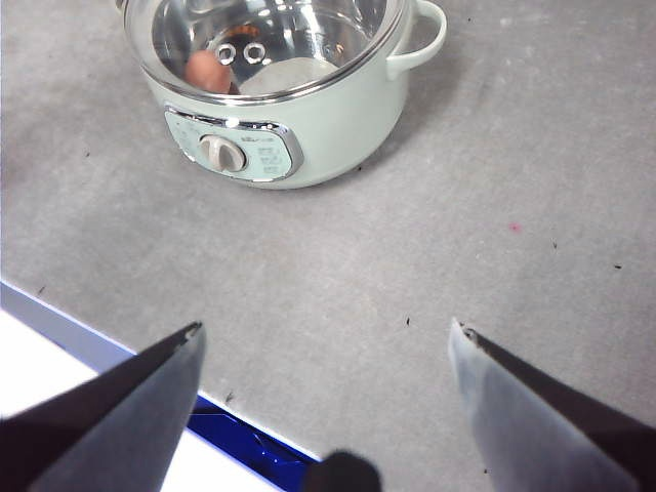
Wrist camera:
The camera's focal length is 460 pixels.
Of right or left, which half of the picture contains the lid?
left
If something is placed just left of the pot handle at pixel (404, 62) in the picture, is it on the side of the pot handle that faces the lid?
yes
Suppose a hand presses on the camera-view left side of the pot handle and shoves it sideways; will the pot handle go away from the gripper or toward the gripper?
away from the gripper
